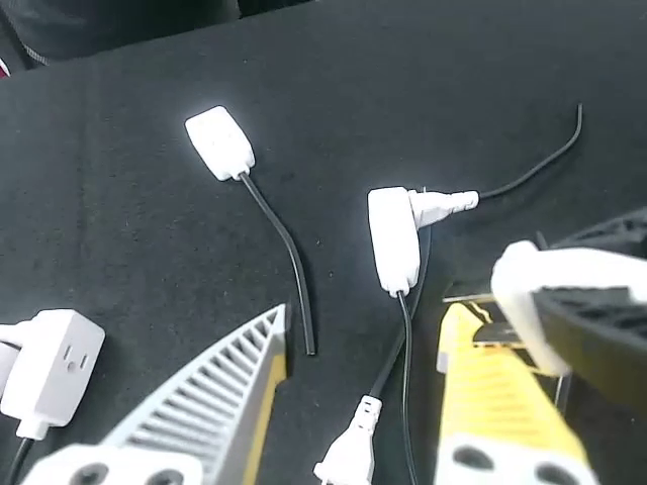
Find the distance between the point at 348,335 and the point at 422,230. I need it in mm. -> Approx. 79 mm
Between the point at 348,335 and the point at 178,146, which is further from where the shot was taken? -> The point at 178,146
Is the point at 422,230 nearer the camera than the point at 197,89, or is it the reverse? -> The point at 422,230
